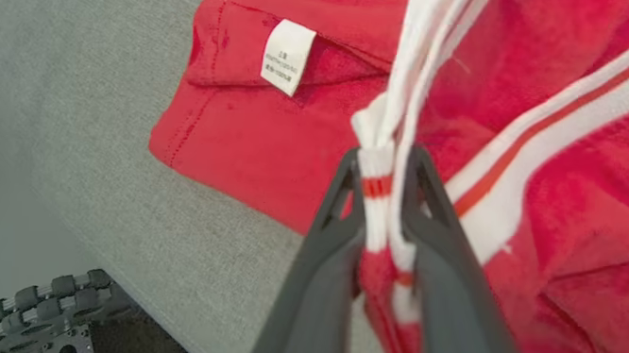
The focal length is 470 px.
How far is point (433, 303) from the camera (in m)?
0.067
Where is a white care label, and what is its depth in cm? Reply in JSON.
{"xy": [287, 57], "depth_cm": 21.2}
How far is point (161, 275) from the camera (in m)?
0.246
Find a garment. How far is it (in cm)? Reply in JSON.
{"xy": [612, 114], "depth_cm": 14.0}
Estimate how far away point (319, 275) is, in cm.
7.1
